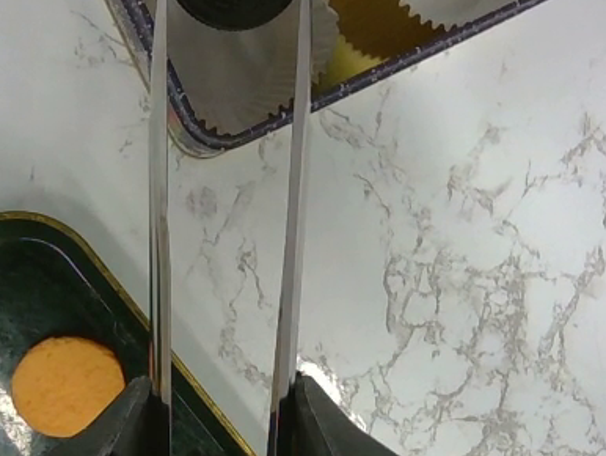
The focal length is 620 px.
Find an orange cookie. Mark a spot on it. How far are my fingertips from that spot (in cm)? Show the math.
Where the fingertips would meet: pixel (221, 392), depth ≈ 14.9 cm
Orange cookie: pixel (68, 376), depth ≈ 24.1 cm
Forward = object depth - fingertip depth = 24.1 - 14.9 = 9.2 cm
Right of the fingertips ≈ -6.1 cm
Down from the fingertips ≈ 0.5 cm
Total distance = √(forward² + right² + down²) = √(9.2² + (-6.1)² + 0.5²) = 11.0 cm
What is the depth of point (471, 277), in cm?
28.2
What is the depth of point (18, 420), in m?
0.247
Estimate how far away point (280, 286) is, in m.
0.265
